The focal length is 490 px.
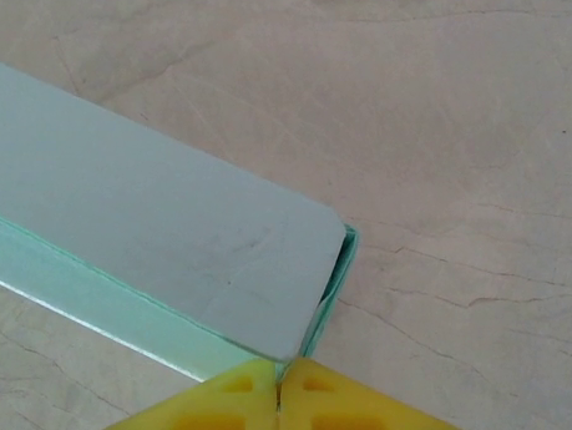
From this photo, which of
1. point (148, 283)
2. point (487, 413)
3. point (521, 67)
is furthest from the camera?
point (521, 67)

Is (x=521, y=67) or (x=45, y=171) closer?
(x=45, y=171)

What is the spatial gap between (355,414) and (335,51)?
0.178 metres

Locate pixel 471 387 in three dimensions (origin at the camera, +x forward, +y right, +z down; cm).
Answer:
(19.2, 7.2, 6.6)

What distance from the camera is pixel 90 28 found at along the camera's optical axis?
0.223 m

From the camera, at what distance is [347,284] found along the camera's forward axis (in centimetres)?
20.0

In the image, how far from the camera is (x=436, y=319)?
0.646 feet

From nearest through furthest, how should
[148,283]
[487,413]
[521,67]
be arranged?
[148,283]
[487,413]
[521,67]

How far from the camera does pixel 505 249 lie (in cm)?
20.1

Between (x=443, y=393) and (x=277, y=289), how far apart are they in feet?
0.443

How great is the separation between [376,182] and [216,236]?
0.130 meters

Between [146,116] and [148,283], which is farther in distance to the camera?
[146,116]

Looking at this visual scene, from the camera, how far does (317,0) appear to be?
222mm

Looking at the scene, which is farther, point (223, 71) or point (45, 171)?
point (223, 71)

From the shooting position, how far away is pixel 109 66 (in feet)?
0.721

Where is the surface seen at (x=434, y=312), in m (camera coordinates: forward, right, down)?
(0.197, 0.059, 0.039)

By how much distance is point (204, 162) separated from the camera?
3.73 inches

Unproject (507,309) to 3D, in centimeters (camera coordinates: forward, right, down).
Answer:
(19.7, 8.8, 3.7)

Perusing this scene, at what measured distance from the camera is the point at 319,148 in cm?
21.0

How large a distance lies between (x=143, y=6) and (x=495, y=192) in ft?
0.584

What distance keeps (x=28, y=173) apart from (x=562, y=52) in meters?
0.219

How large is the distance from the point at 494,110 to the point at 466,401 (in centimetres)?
12.0

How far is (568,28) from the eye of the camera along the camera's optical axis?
0.216 m
